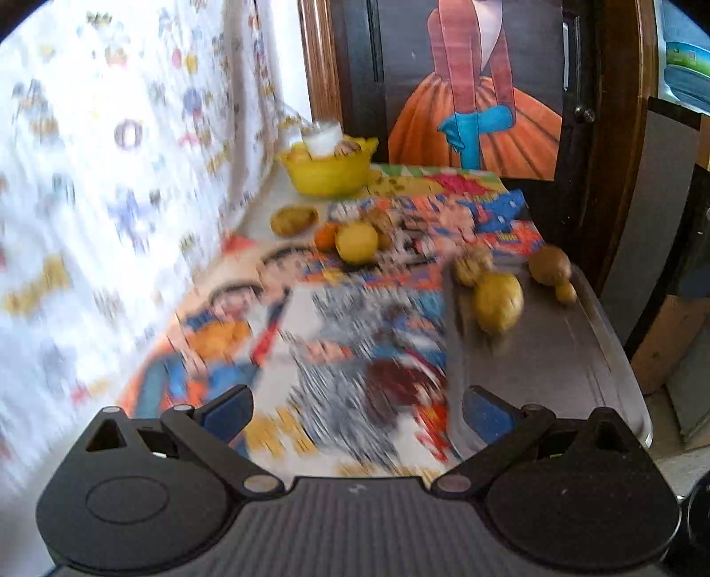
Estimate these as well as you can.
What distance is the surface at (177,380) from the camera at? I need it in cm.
30.3 centimeters

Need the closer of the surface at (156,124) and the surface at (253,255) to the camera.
the surface at (156,124)

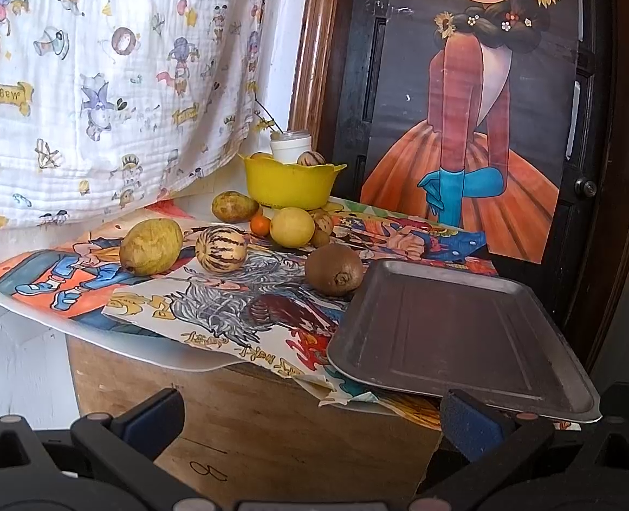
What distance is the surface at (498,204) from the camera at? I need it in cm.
109.0 centimeters

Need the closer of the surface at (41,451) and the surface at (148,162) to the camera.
the surface at (41,451)

